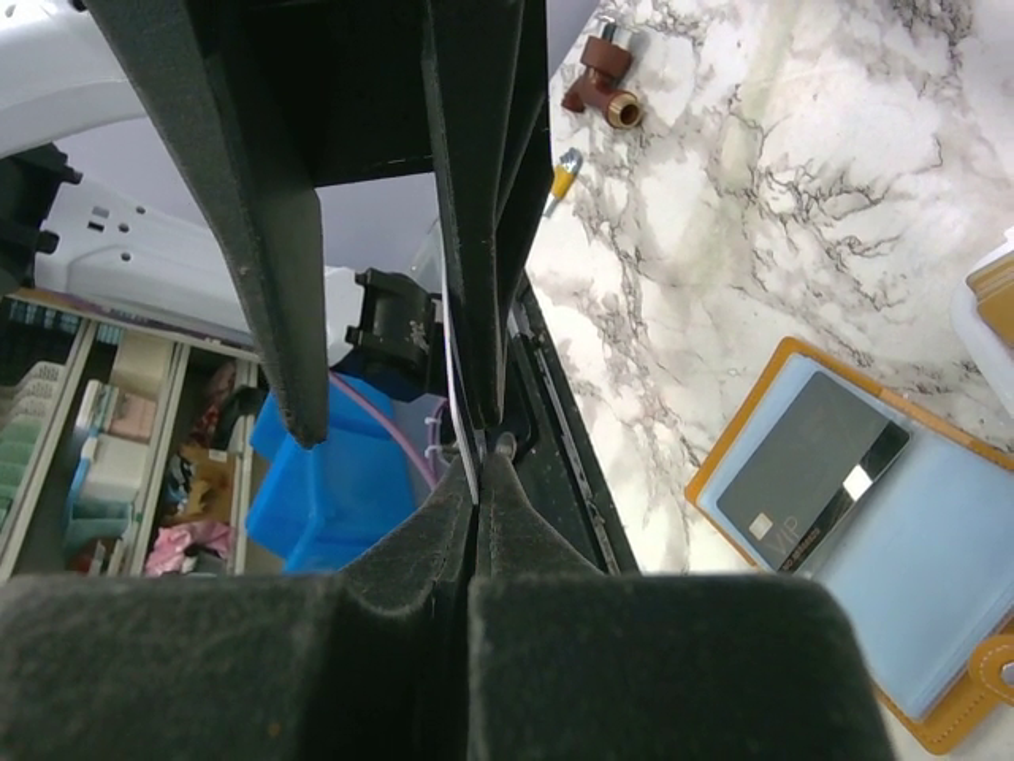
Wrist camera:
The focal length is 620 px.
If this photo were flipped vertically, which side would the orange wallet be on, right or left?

right

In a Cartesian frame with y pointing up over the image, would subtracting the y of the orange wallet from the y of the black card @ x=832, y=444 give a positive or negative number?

positive

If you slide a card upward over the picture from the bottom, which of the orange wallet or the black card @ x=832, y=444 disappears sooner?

the orange wallet

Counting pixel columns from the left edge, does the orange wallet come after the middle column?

yes

